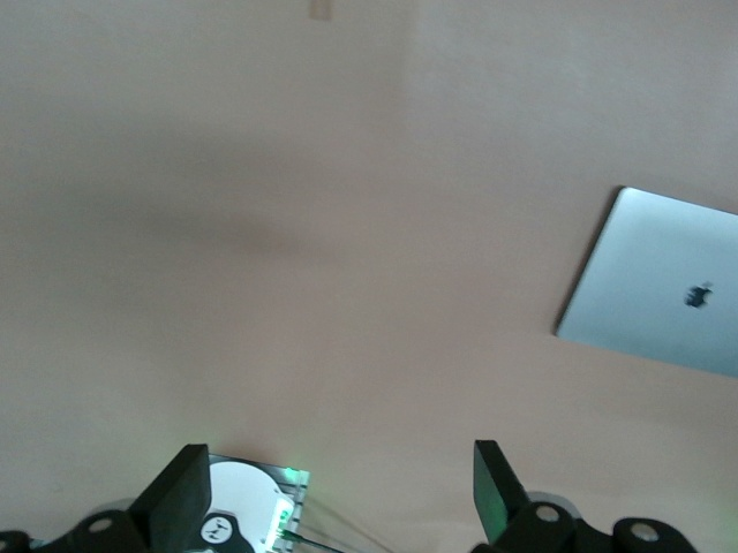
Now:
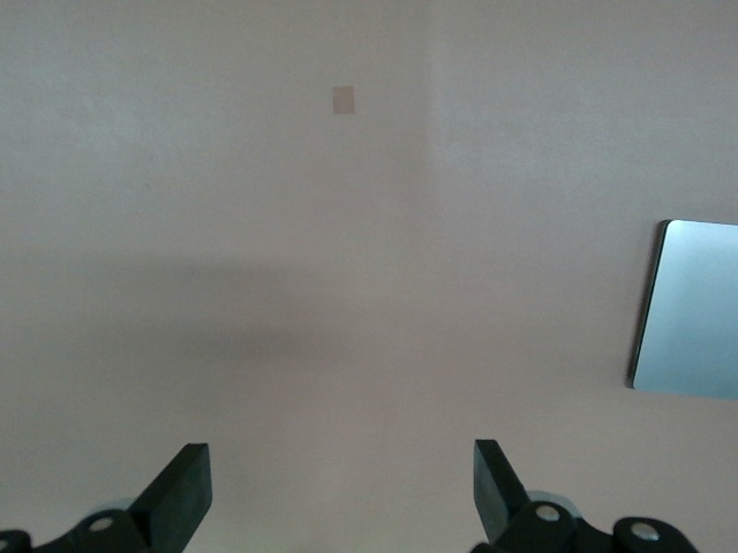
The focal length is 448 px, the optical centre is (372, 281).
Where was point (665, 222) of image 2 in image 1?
[620, 188]
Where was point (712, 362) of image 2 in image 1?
[630, 322]
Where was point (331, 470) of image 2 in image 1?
[272, 372]
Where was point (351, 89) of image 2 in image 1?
out of view
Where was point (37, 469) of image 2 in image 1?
out of view
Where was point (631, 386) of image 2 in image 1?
[555, 334]
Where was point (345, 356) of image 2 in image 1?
[295, 272]
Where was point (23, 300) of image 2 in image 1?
out of view
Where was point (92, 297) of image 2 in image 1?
[40, 180]
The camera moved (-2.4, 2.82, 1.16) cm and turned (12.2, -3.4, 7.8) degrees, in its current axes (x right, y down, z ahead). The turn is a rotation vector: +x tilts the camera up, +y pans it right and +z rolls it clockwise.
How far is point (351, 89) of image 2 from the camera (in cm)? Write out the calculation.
Same point in image 1: out of view, so can't triangulate
Depth by eye ≈ 50.0 cm
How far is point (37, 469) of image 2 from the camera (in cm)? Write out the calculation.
Same point in image 1: out of view, so can't triangulate
Depth by eye ≈ 59.7 cm
